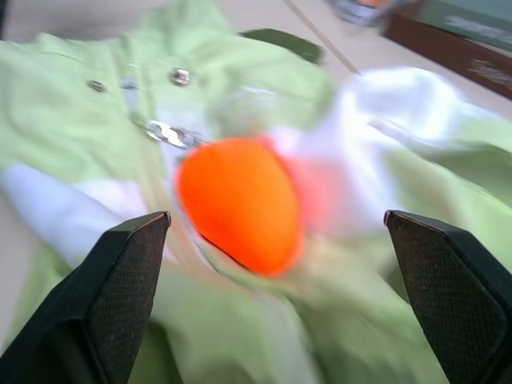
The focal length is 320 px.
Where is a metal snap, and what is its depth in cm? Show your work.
Location: (180, 76)
Edges: (170, 76), (190, 76)
Apparent size = 190 - 170 = 20 px
True size ≈ 1.5 cm
Depth = focal length × true size / apparent size = 320 × 1.5 / 20 = 24.0 cm
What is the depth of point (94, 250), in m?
0.07
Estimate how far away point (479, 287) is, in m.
0.06
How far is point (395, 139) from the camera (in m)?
0.18
